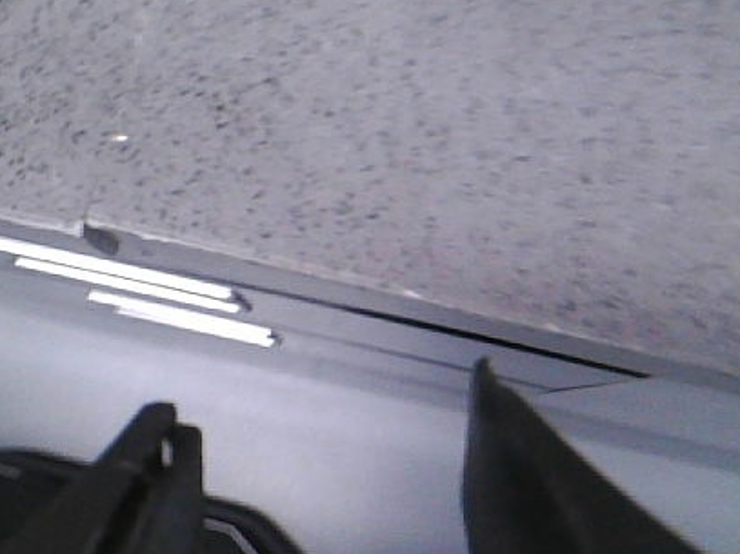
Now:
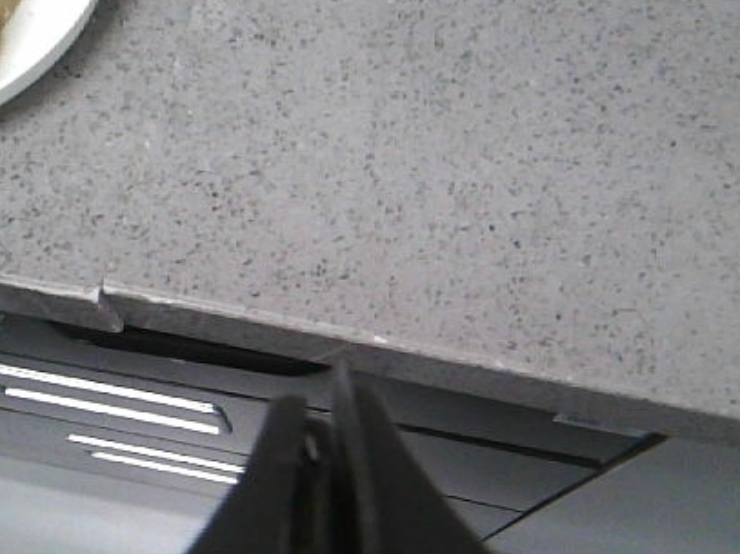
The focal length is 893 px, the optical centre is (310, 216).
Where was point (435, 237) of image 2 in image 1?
[486, 168]
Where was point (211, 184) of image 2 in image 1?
[216, 94]
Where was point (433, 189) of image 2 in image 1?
[488, 107]
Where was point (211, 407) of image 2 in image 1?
[229, 292]
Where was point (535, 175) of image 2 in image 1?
[617, 90]
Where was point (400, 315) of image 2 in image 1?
[438, 264]
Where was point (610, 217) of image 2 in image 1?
[706, 147]
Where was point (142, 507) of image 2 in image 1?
[167, 350]
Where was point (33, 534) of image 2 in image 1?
[61, 372]
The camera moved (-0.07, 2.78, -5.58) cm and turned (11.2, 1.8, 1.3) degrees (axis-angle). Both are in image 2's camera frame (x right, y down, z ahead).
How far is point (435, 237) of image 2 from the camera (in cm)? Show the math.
Match in image 1: (486, 168)
Lens distortion: small
With the camera's turn undone = (486, 168) rotated by (-11.2, -1.8, -1.3) degrees = (459, 340)
Disparity in y = 340 - 237 = 103 px
Pixels from centre = 340 - 216 = 124 px
Depth = (focal length * move down - pixels from centre * move ahead) / disparity = (893 * 2.78 - 124 * (-5.58)) / 103 = (2482.54 - (-691.92)) / 103 = 3174.46 / 103 = 30.8 cm
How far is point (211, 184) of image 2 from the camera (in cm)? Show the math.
Match in image 1: (216, 94)
Lens distortion: small
With the camera's turn undone = (216, 94) rotated by (-11.2, -1.8, -1.3) degrees = (187, 272)
Disparity in y = 272 - 184 = 88 px
Pixels from centre = 272 - 216 = 56 px
Depth = (focal length * move down - pixels from centre * move ahead) / disparity = (893 * 2.78 - 56 * (-5.58)) / 88 = (2482.54 - (-312.48)) / 88 = 2795.02 / 88 = 31.8 cm
